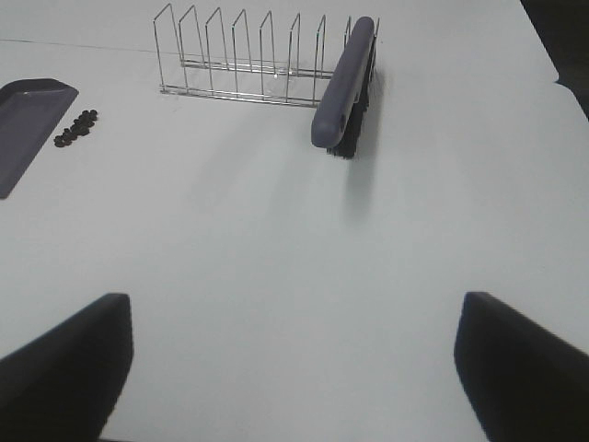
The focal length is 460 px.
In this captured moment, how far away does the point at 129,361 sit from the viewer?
11.8 cm

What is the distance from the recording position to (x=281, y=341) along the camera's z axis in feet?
1.289

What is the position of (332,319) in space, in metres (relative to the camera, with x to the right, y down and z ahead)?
(0.034, 0.101, 0.408)

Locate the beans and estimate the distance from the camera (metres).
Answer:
[75, 128], 0.597 metres

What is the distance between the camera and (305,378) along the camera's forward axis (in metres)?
0.370

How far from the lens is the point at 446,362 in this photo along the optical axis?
38.1 cm

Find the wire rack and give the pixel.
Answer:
[249, 60]

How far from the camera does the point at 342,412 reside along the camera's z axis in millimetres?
352

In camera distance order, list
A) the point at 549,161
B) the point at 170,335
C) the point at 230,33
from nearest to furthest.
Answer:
the point at 170,335 → the point at 549,161 → the point at 230,33

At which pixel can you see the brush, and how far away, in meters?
(344, 87), 0.450 meters

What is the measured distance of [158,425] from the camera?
0.344 m

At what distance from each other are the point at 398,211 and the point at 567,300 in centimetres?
17.5

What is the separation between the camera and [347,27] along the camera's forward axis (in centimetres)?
76.5

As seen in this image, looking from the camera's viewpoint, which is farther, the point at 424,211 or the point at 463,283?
the point at 424,211

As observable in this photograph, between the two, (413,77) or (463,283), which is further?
(413,77)

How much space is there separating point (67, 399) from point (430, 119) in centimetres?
60.5

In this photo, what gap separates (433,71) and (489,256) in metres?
0.362

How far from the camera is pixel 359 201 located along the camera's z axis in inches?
20.21

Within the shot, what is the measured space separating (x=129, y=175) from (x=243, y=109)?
0.615 ft

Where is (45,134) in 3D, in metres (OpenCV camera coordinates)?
(-0.315, -0.088, 0.587)
